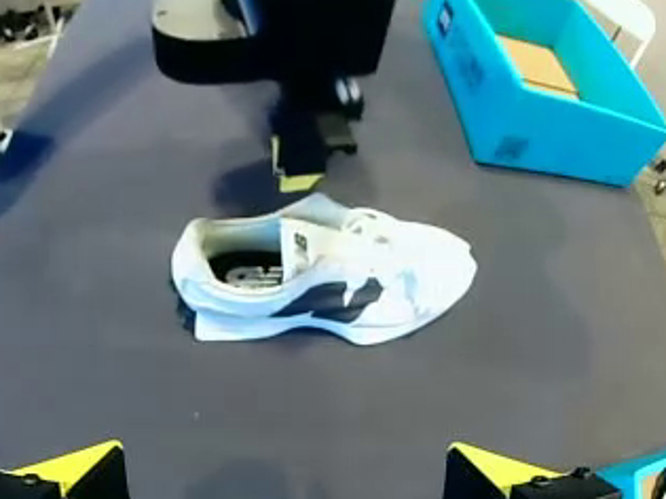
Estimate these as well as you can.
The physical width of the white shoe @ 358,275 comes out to 0.119 metres.
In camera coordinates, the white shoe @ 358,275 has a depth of 0.362 metres.
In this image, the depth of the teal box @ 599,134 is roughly 0.462 metres.
